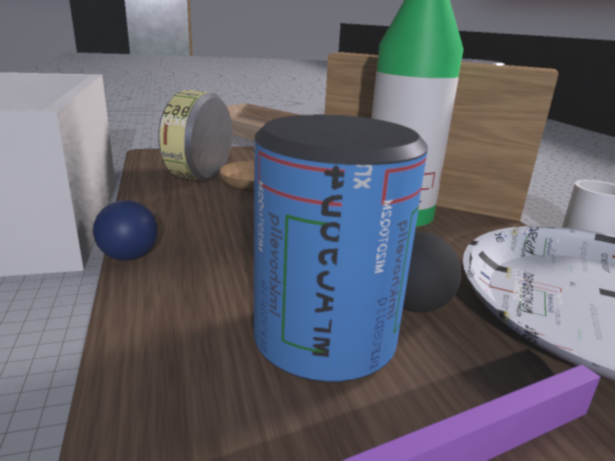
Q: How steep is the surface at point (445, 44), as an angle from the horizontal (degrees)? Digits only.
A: 65
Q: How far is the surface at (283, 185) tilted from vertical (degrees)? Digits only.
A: 0
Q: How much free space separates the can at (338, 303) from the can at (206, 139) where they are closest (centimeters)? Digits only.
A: 20.4
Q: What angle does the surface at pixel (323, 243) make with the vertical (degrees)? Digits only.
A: 0
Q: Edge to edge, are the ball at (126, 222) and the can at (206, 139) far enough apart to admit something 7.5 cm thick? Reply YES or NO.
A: YES.
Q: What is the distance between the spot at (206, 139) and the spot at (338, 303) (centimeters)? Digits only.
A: 29.4
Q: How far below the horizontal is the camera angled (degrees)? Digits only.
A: 24
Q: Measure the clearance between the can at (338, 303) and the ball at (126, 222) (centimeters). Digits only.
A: 9.5
